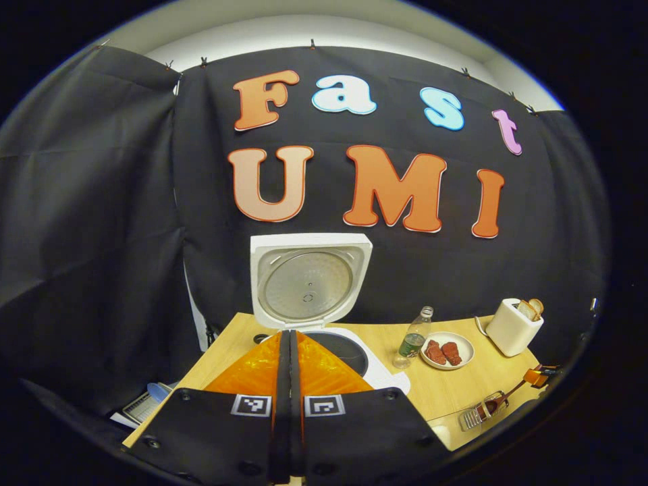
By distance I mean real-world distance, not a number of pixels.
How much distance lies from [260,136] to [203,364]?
862mm

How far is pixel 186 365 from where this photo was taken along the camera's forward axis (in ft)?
2.626

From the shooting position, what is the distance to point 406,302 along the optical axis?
773 millimetres

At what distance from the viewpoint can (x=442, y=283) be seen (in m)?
0.745

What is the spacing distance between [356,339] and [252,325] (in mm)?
432

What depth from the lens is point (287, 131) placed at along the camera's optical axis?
65.2 cm

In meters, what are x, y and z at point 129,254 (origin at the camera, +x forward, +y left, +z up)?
(0.508, 0.650, -0.041)

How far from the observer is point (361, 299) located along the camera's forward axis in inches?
30.69

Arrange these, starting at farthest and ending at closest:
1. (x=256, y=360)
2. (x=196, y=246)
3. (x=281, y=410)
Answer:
(x=196, y=246) → (x=256, y=360) → (x=281, y=410)

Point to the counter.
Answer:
(449, 391)

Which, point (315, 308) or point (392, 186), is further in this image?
point (392, 186)

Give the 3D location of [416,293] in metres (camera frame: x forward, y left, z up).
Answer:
(0.763, -0.366, -0.218)

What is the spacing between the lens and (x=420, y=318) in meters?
0.453

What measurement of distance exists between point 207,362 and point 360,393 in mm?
596

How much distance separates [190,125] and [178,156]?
16.3 cm

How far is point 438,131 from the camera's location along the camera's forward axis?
612 mm

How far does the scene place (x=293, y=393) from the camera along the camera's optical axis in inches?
2.79

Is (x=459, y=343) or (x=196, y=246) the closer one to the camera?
(x=459, y=343)
